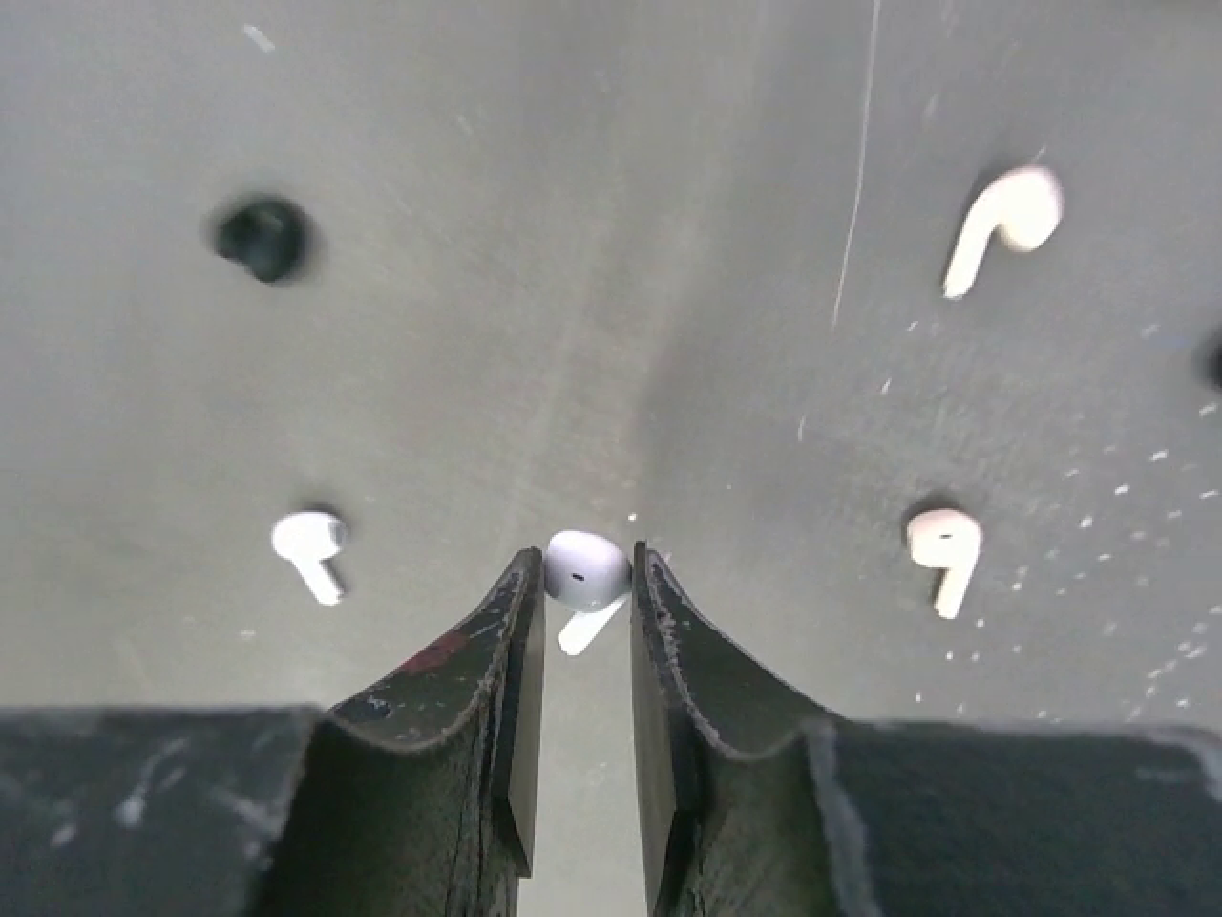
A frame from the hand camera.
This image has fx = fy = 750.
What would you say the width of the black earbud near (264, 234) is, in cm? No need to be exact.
Looks like 2 centimetres.

